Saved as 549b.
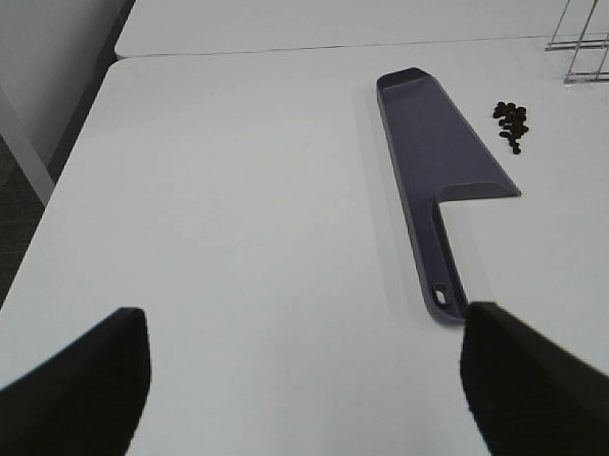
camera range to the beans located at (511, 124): 545 mm
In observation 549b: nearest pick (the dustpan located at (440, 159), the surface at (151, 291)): the surface at (151, 291)
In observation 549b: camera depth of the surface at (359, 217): 472 mm
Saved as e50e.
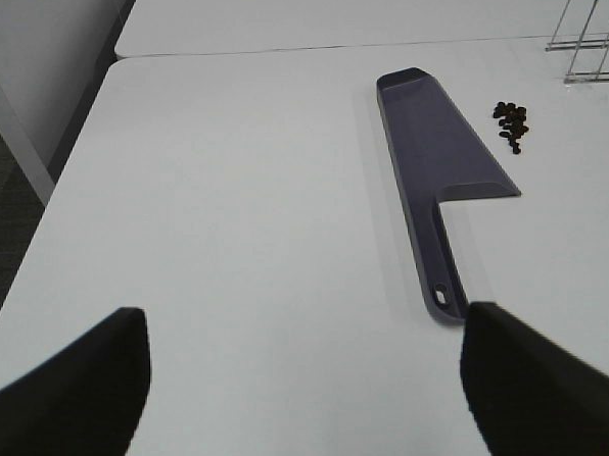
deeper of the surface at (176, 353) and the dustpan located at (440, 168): the dustpan located at (440, 168)
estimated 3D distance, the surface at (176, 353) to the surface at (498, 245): 284 mm
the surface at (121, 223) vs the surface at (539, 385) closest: the surface at (539, 385)
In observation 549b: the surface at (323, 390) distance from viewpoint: 366 mm
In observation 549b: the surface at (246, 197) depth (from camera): 497 mm
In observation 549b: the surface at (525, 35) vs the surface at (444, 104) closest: the surface at (444, 104)
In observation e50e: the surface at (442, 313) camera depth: 393 mm
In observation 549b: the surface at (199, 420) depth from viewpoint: 358 mm
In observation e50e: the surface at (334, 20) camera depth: 710 mm
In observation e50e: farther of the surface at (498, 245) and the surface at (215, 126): the surface at (215, 126)
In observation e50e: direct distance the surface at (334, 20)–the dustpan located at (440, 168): 329 mm
